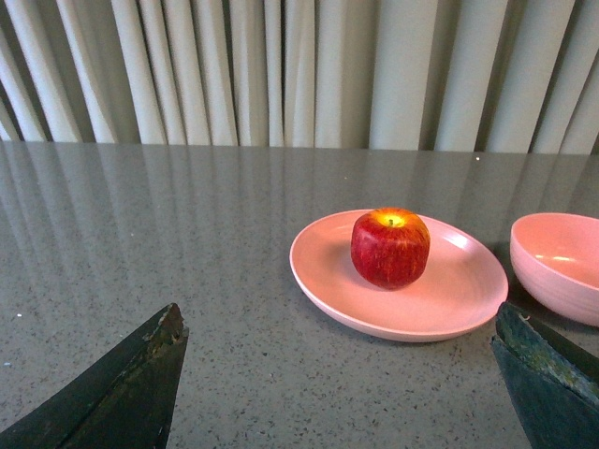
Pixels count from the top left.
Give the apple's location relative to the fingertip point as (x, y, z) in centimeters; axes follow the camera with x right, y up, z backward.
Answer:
(6.5, 1.6, -20.4)
